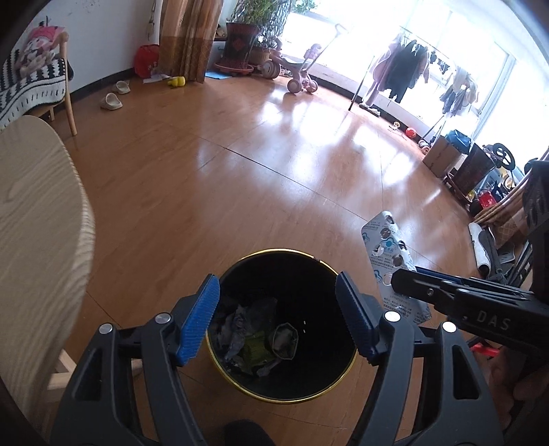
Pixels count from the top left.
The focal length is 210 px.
What distance separates the surface at (222, 169) from the camera?
Answer: 812 millimetres
Seen from the camera, which is farther off, the surface at (193, 177) or the surface at (153, 87)?
Answer: The surface at (153, 87)
Could you figure out which of the surface at (400, 329) and the surface at (111, 298) is farther away?
Answer: The surface at (111, 298)
What is the direct line distance between the surface at (276, 58) and the surface at (400, 329)?
Answer: 2461 millimetres
Give an estimate of the distance between the surface at (111, 298) and the surface at (434, 101).
Answer: 3416 millimetres
What is the distance between the camera and the surface at (434, 101)?
Answer: 1828 millimetres
At what distance from the camera does the surface at (276, 58) appear?
Answer: 1754 millimetres
Distance from the surface at (222, 169) to the surface at (153, 87)?
Answer: 1207 millimetres
